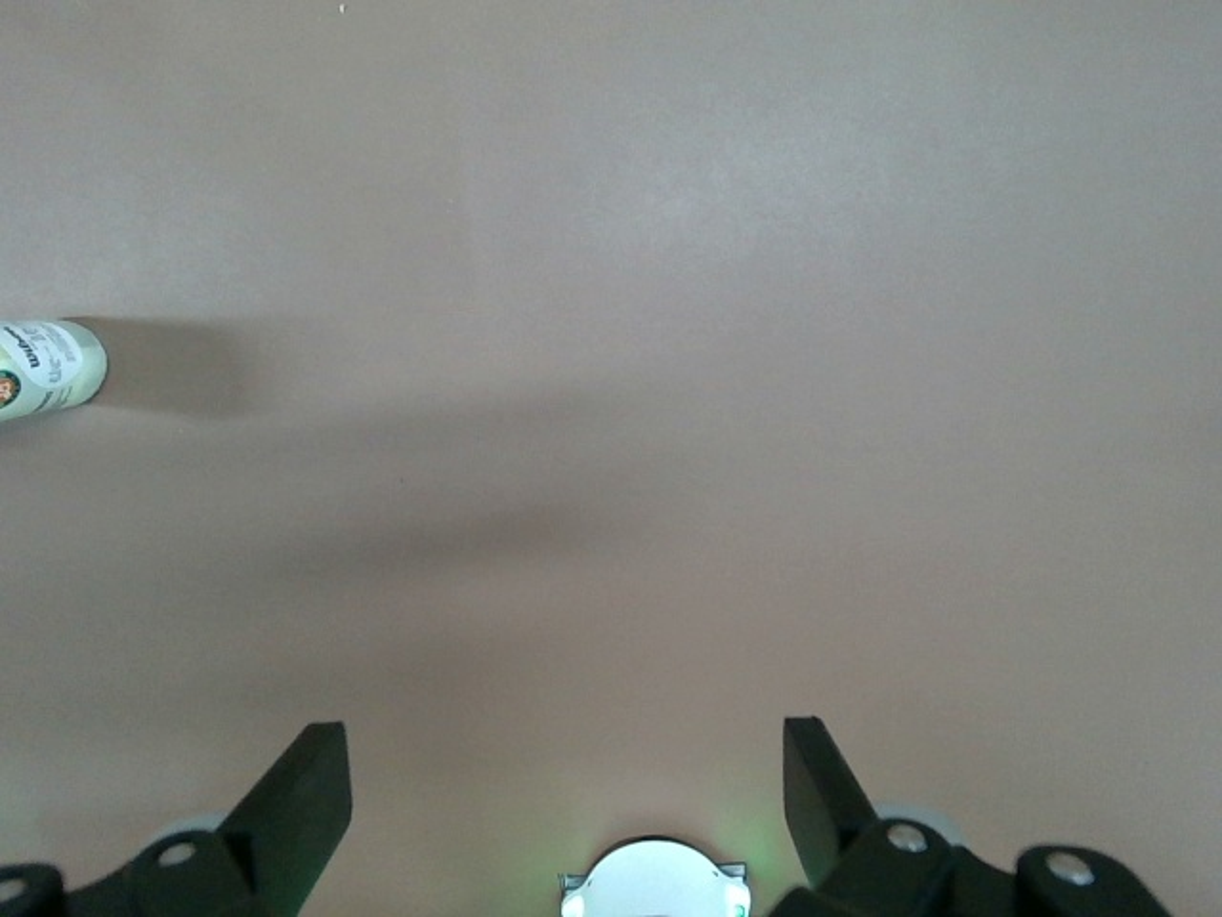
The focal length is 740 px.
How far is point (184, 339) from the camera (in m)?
0.613
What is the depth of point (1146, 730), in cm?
69.1
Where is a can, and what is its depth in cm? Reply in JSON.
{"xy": [52, 362], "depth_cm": 54.7}
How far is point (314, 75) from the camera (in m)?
0.565
